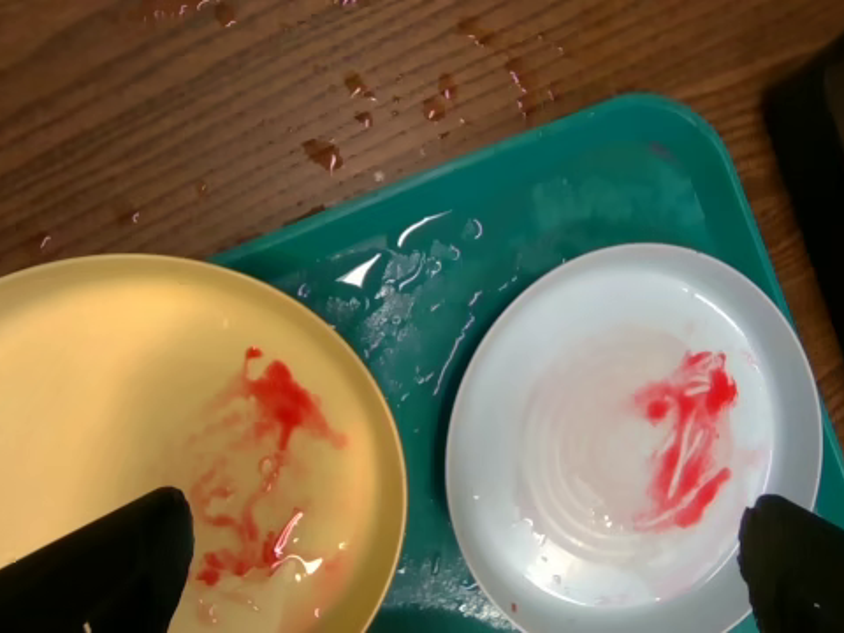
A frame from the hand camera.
Q1. If a pan meant to centre the yellow plate at <101, 387> went the right way but far too far, which edge of the view would the yellow plate at <101, 387> drift toward, right or left? Format: JSON
A1. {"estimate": "right"}

Q2. Which side edge of the image is the yellow plate at <101, 387> not close to, right or left? Format: JSON
A2. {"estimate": "right"}

